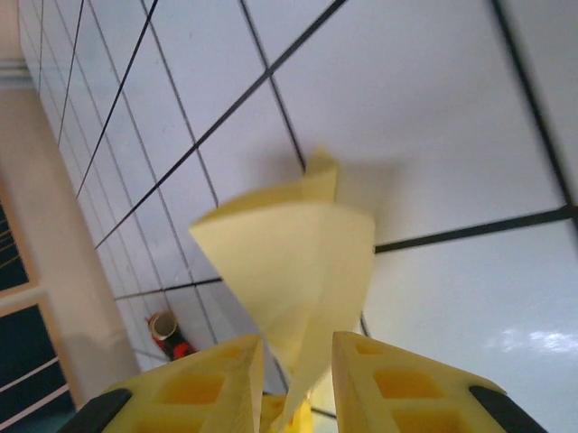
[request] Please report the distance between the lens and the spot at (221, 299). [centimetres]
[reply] 30.2 cm.
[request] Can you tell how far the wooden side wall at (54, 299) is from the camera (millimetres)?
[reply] 660 mm.
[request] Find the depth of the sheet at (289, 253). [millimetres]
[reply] 171 mm.
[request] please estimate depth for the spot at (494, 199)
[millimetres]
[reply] 117 mm.
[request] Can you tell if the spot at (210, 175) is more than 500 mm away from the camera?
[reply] No.
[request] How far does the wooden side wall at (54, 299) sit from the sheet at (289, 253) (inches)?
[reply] 26.4 in.
